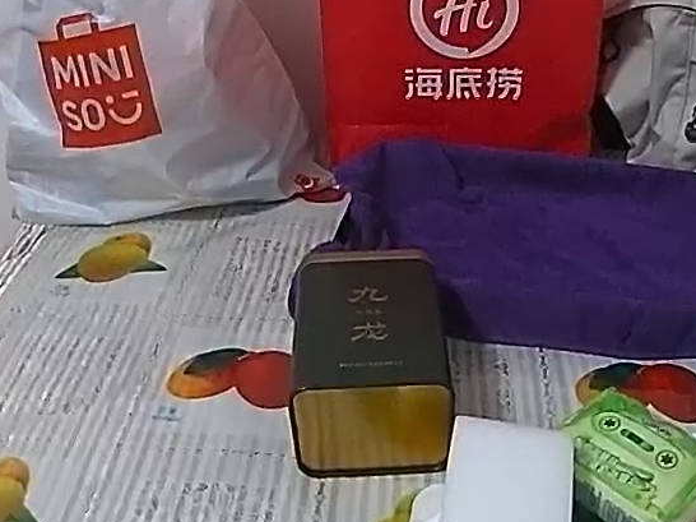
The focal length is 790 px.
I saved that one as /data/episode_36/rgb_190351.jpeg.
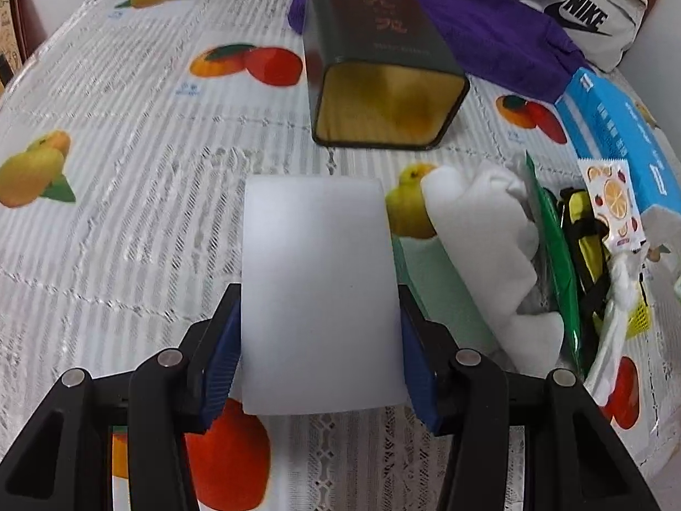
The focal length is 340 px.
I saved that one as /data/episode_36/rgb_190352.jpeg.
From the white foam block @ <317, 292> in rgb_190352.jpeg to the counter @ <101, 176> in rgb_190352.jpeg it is 0.147 meters.
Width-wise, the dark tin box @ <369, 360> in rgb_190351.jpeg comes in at 0.078 meters.
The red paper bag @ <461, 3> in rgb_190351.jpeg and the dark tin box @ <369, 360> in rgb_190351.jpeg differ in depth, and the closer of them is the dark tin box.
